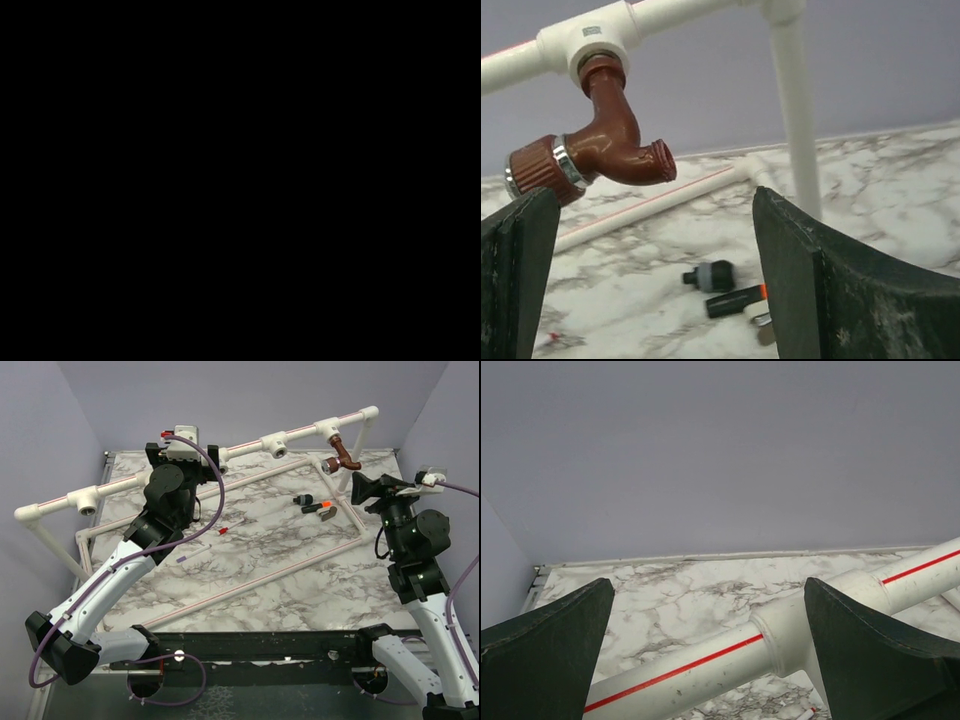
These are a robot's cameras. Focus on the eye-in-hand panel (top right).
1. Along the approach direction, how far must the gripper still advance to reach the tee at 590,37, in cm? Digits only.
13.0
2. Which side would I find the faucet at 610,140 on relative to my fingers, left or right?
left
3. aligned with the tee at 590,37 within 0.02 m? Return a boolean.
False
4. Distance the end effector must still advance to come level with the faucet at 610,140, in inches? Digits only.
1.9
